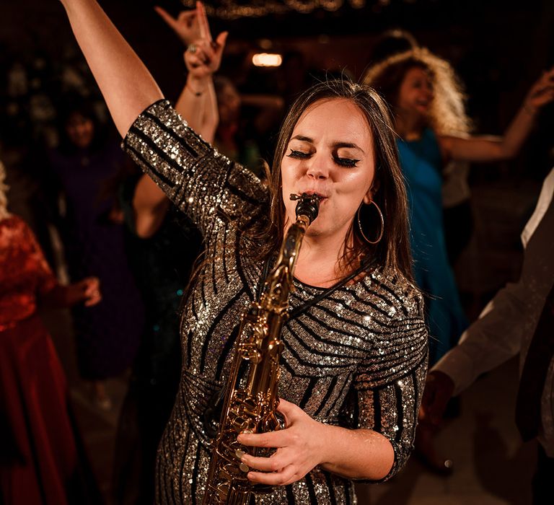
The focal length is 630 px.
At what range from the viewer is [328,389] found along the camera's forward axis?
3.74 ft

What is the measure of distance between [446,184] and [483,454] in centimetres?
135

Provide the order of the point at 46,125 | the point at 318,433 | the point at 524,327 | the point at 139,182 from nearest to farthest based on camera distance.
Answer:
the point at 318,433 < the point at 524,327 < the point at 139,182 < the point at 46,125

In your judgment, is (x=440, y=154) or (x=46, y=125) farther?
(x=46, y=125)

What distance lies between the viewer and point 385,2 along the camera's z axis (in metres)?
7.11

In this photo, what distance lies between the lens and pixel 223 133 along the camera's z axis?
316cm

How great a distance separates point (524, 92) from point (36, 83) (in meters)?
6.35

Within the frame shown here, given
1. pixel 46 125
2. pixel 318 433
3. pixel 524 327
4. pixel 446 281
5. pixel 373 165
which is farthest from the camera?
pixel 46 125

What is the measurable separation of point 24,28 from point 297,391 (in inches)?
190

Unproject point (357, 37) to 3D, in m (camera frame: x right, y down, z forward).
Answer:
(1.14, -3.05, 8.89)

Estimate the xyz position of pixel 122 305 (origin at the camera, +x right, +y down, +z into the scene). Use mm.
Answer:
(-941, 323, 3812)

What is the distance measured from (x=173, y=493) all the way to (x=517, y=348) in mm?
928

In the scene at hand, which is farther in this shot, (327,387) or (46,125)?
(46,125)

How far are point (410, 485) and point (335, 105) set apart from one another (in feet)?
7.24

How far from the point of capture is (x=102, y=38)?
126 cm

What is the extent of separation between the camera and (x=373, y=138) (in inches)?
46.1

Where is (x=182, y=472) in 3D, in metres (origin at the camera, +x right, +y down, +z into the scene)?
(-0.19, 0.43, 1.24)

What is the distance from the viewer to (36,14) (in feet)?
16.5

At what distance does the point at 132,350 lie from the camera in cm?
381

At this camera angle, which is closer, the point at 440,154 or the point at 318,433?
the point at 318,433

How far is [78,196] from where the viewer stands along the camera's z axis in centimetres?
364

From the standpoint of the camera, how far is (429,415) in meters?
1.46

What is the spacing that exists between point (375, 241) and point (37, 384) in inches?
59.4
